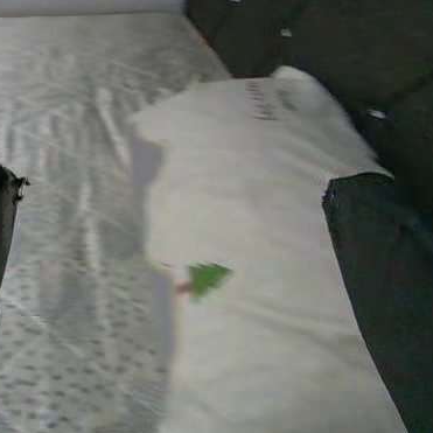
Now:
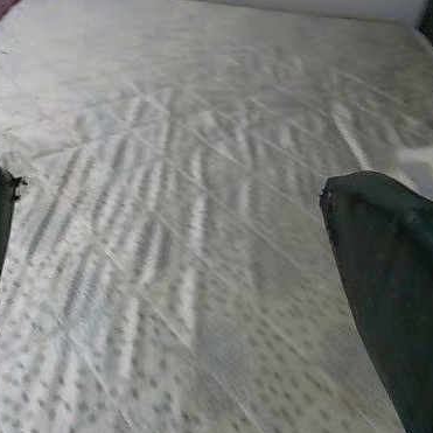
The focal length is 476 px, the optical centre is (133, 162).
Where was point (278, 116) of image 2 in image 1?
[43, 109]
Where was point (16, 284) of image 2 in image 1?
out of view
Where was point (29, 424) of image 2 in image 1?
out of view
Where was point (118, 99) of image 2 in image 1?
out of view
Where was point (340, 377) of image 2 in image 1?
[52, 319]
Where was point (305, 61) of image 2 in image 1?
[77, 56]
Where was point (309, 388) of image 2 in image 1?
[22, 336]
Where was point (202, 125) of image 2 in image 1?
out of view
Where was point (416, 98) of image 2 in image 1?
[170, 72]
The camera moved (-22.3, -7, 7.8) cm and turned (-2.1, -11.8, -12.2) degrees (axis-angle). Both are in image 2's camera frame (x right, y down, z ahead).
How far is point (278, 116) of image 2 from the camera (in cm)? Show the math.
In image 1: (43, 109)
Lens distortion: small
Corrected for the turn = (43, 109) rotated by (2.1, 11.8, 12.2) degrees = (156, 85)
Disparity in x = 156 - 278 = -122 px
Pixels from centre = 156 - 133 = 23 px
Depth = (focal length × move right - pixels from centre × move ahead) / disparity = (476 × (-22.3) - 23 × 7.8) / (-122) = (-10614.8 - 179.4) / (-122) = -10794.2 / (-122) = 88.5 cm
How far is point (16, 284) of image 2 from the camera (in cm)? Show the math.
In image 1: out of view, so can't triangulate
Depth ≈ 54.2 cm
